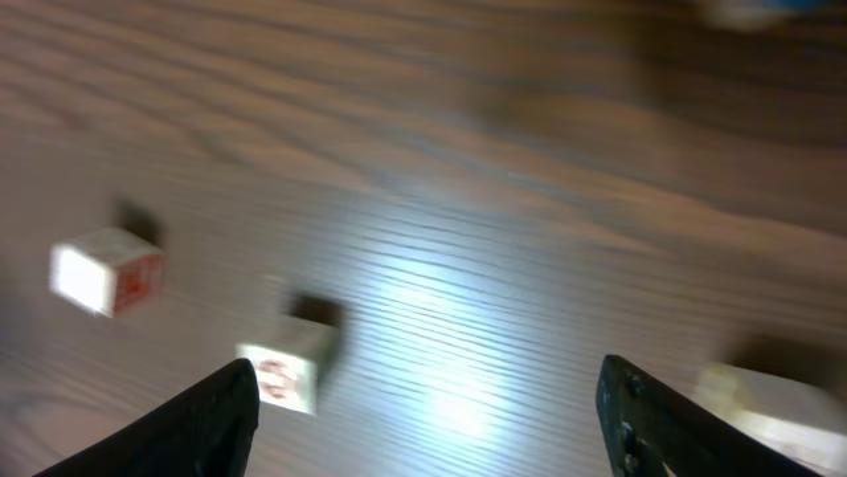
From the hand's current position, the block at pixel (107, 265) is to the left.
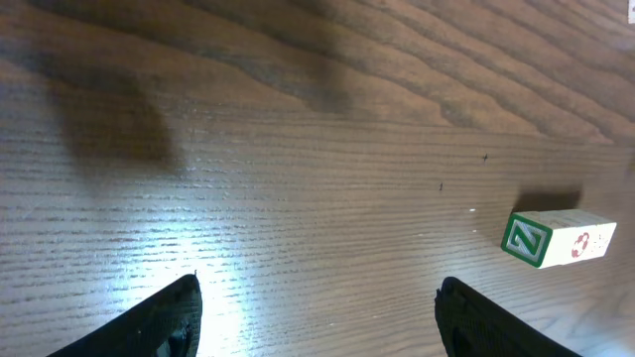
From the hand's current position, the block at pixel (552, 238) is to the right.
